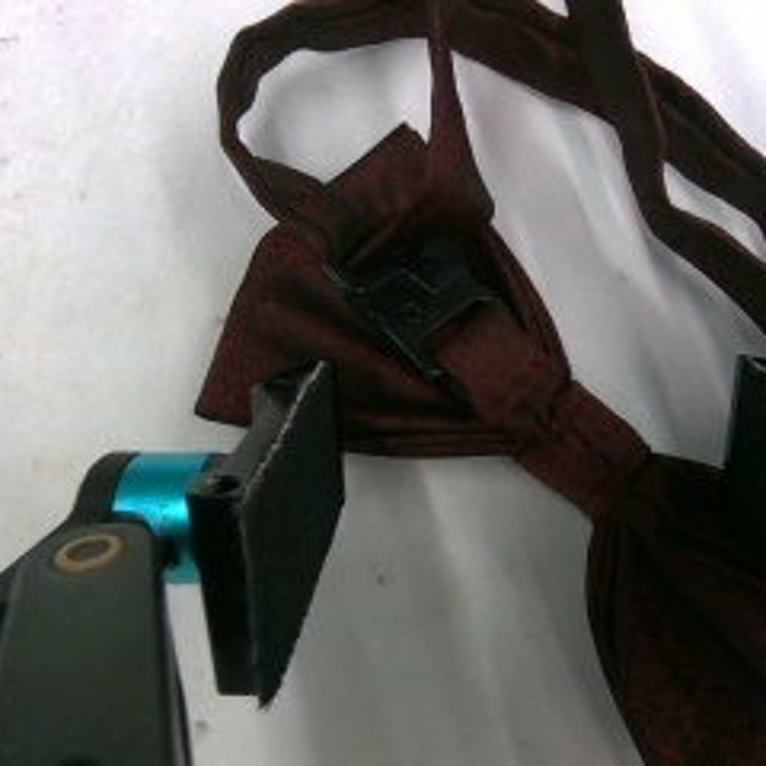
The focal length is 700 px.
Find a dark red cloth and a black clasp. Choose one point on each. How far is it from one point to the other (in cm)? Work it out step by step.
Dark red cloth: at (732, 687), depth ≈ 8.6 cm
Black clasp: at (413, 295), depth ≈ 9.5 cm
Gap across the image ≈ 6.4 cm
Depth gap = 9.5 - 8.6 = 0.9 cm
Distance = √(gap across the image² + depth gap²) = √(6.4² + 0.9²) = 6.5 cm
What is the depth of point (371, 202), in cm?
10.0
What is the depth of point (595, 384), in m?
0.12
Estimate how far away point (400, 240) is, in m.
0.10
